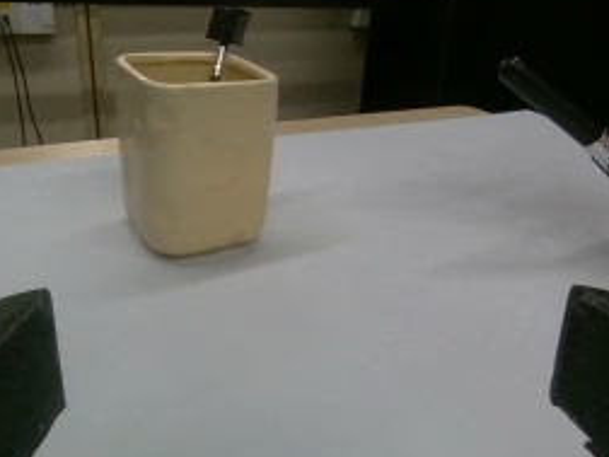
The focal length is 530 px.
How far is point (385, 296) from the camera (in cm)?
31.7
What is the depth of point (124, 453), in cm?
21.1
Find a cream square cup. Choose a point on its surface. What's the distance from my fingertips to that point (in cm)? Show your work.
Where the fingertips would meet: at (299, 307), depth ~ 11.4 cm
Cream square cup: at (194, 122), depth ~ 28.2 cm
Ahead = object depth - fingertip depth = 28.2 - 11.4 = 16.8 cm
Right of the fingertips ~ -4.2 cm
Down from the fingertips ~ -8.9 cm
Straight-line distance = sqrt(ahead**2 + right**2 + down**2) = sqrt(16.8**2 + (-4.2)**2 + (-8.9)**2) = 19.5 cm
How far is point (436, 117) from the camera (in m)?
0.718
